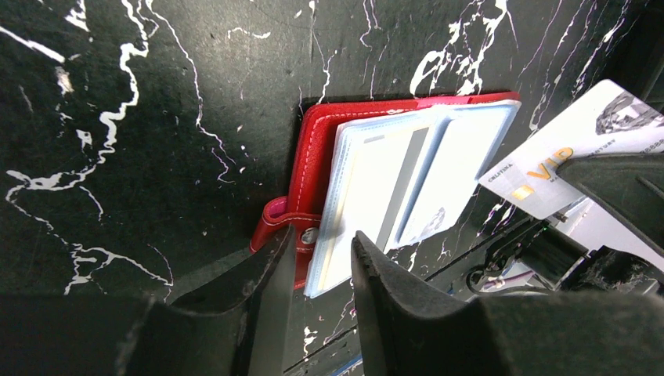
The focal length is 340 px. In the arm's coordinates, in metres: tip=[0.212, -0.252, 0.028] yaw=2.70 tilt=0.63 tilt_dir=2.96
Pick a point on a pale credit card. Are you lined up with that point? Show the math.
Pale credit card: at (609, 124)
Spot straight below the gripper: (320, 231)
Offset right in the image ≈ 0.151 m
Offset up in the image ≈ 0.024 m
Image right, in the arm's axes = (cos(yaw), sin(yaw)) = (cos(2.70), sin(2.70)) = (-0.904, 0.427)
Image up, in the arm's axes = (-sin(yaw), cos(yaw)) = (-0.427, -0.904)
Move = offset right × image right + offset up × image up = 0.151 × (-0.904, 0.427) + 0.024 × (-0.427, -0.904) = (-0.147, 0.043) m
Goal = tip + move = (0.212, -0.252) + (-0.147, 0.043) = (0.065, -0.209) m
Distance to move = √((-0.147)² + 0.043²) = 0.153 m
Lined up (within 0.02 m)? 0.153 ≥ 0.02, so no
